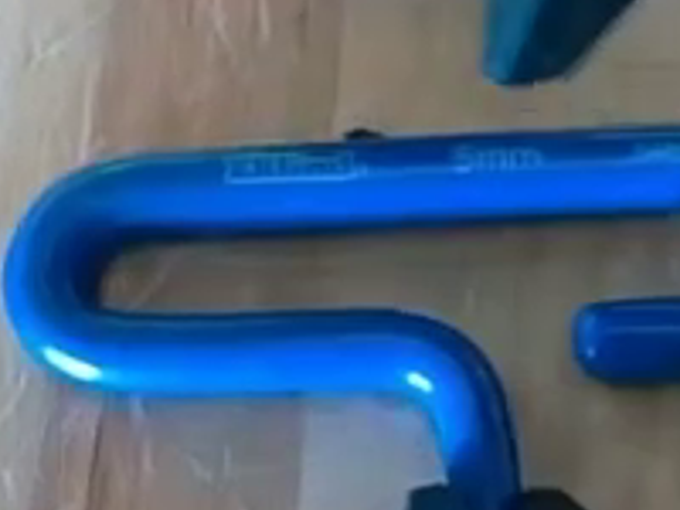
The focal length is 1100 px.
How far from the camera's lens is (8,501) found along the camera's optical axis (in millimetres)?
102

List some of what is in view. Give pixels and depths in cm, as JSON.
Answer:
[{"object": "blue hex key", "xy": [504, 175], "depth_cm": 10.2}]

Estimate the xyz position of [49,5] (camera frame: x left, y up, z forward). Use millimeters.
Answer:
(30, 26, 120)

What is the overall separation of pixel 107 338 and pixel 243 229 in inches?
0.64

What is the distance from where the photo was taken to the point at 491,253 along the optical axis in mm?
104

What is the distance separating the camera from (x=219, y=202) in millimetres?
105

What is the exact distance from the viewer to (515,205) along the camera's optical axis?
0.336ft

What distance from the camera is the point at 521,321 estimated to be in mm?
102

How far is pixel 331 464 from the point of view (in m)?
0.100

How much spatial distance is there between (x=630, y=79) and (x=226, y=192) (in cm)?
4.1

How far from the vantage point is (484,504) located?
9.3 cm

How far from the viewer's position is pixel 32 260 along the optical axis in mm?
105

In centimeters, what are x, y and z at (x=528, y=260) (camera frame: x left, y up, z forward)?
(-1.8, -0.1, 10.4)

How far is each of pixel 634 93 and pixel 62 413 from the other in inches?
2.47
